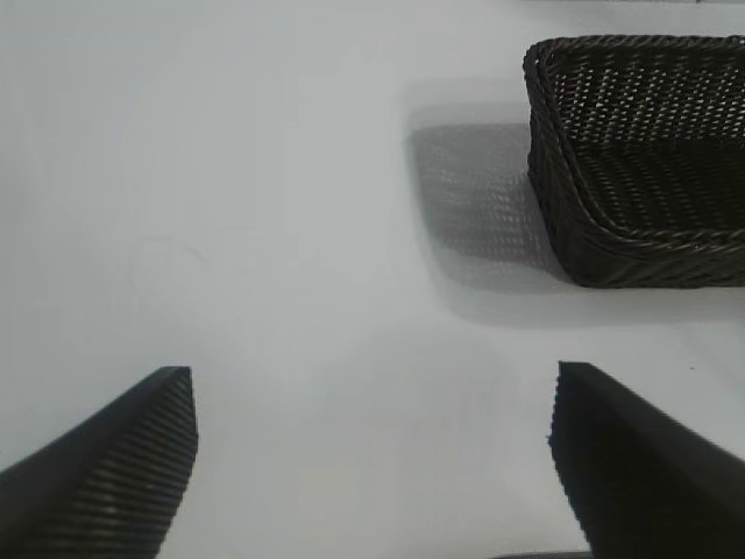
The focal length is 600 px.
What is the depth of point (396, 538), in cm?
32.3
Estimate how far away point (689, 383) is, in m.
0.39
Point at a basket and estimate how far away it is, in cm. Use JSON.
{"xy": [637, 156], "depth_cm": 51.3}
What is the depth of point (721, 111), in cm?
50.5
